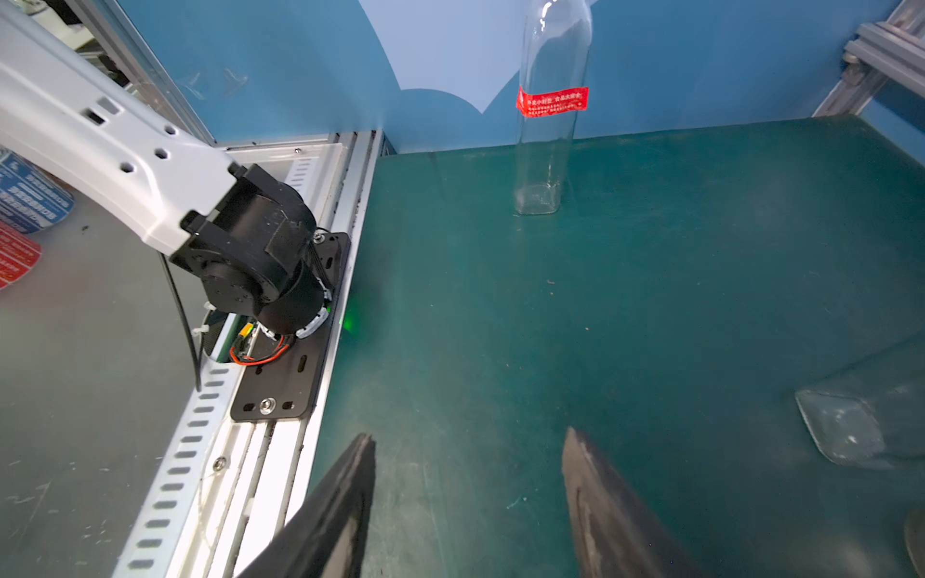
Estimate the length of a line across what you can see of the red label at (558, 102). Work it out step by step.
Real size ≈ 6.5 cm
Edge pixels: (517, 102), (587, 102)
Size in pixels = 587 − 517 = 70 px
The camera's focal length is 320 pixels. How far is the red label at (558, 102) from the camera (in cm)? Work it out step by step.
Depth = focal length × real size / size in pixels = 320 × 6.5 / 70 = 29.7 cm
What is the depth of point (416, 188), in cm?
45.9
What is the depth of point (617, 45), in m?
0.43
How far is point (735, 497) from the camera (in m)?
0.24
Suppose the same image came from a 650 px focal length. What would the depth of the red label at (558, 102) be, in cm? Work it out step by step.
Depth = focal length × real size / size in pixels = 650 × 6.5 / 70 = 60.4 cm
